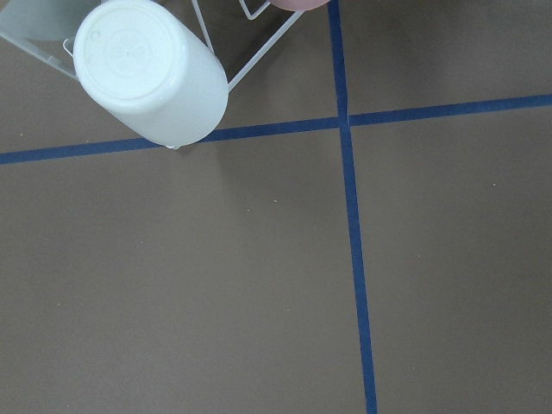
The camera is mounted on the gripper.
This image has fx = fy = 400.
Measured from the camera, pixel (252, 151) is 0.356 metres away.
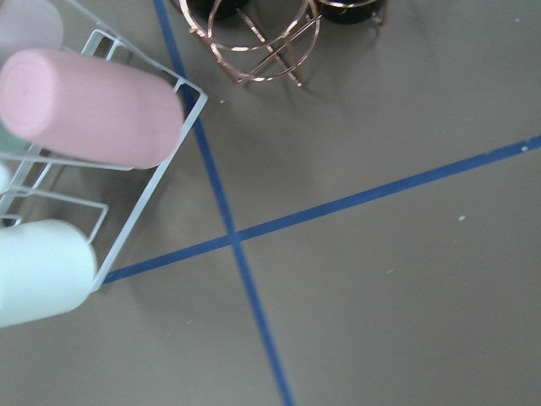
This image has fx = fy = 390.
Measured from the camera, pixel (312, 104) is 0.355 metres away.
